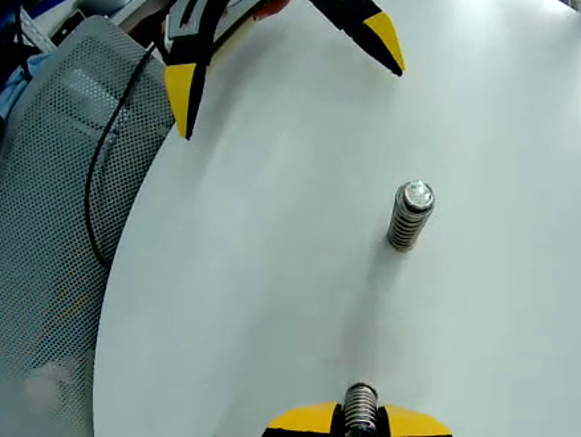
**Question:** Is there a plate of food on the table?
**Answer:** No, there is no plate of food on the table.

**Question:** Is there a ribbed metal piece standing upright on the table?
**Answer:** Yes, there is.

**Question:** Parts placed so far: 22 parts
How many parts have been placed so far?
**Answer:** 22 parts.

**Question:** Nearer to camera: pixel (572, 198), or the spring located at (358, 407)? Reply in plain English.
**Answer:** I'd say the spring located at (358, 407).

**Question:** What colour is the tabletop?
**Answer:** The tabletop is white.

